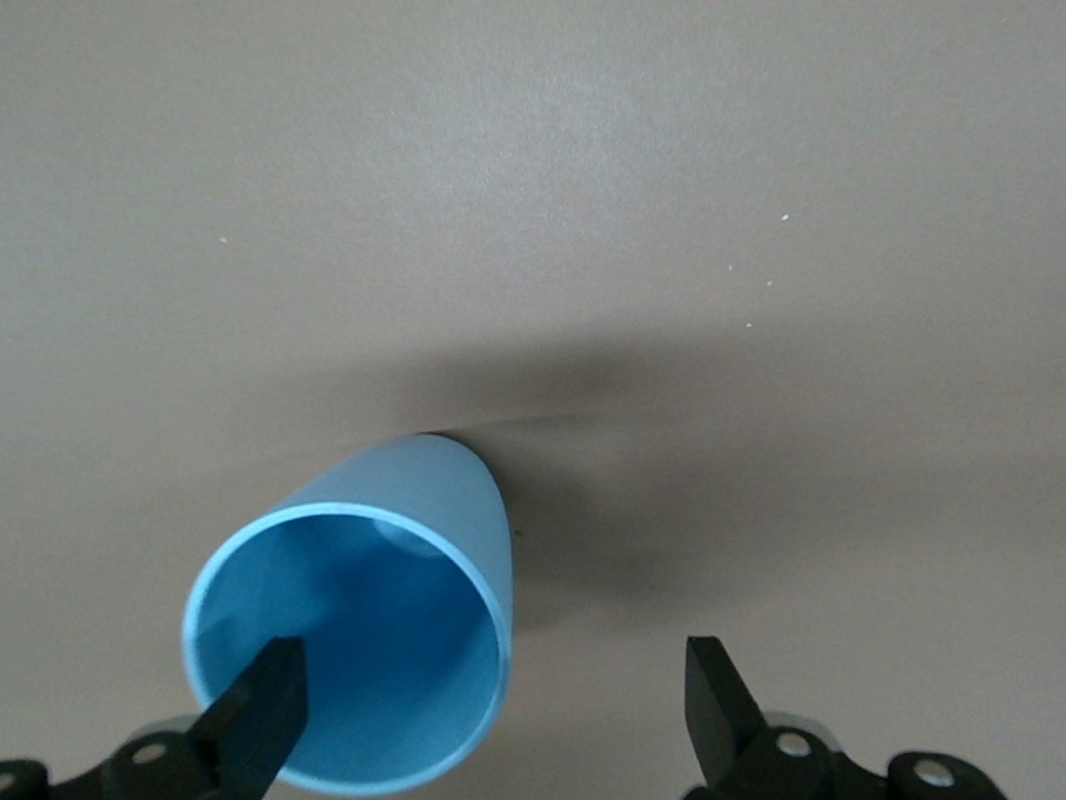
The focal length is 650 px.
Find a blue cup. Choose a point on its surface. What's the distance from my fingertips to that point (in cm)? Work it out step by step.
Where the fingertips would meet: at (497, 651), depth ≈ 16.4 cm
Blue cup: at (378, 565), depth ≈ 24.1 cm
Ahead = object depth − fingertip depth = 24.1 − 16.4 = 7.7 cm
Right of the fingertips ≈ -4.9 cm
Down from the fingertips ≈ -0.3 cm
Straight-line distance = √(ahead² + right² + down²) = √(7.7² + (-4.9)² + (-0.3)²) = 9.1 cm
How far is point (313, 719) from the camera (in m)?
0.174
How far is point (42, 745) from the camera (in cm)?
28.8
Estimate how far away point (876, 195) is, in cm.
22.1
